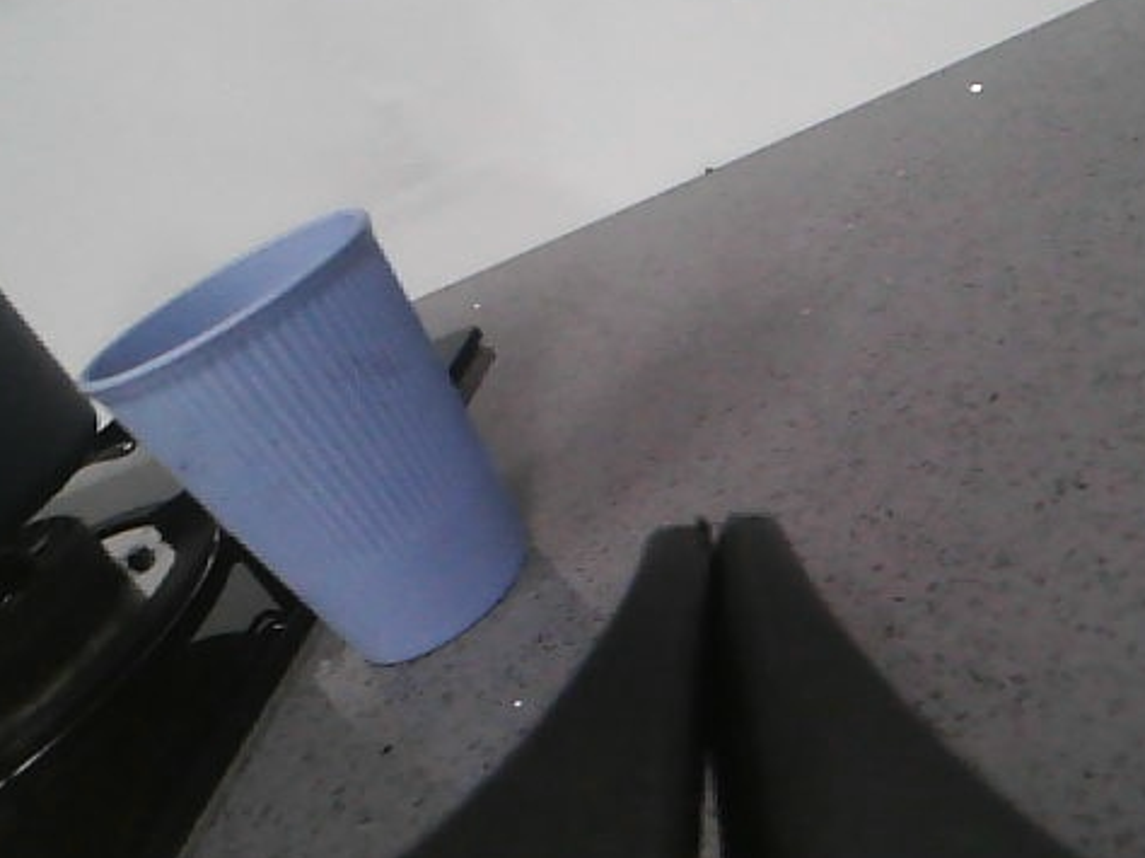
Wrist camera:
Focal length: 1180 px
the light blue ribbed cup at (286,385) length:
12.0 centimeters.
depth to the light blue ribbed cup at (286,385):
28.0 centimeters.
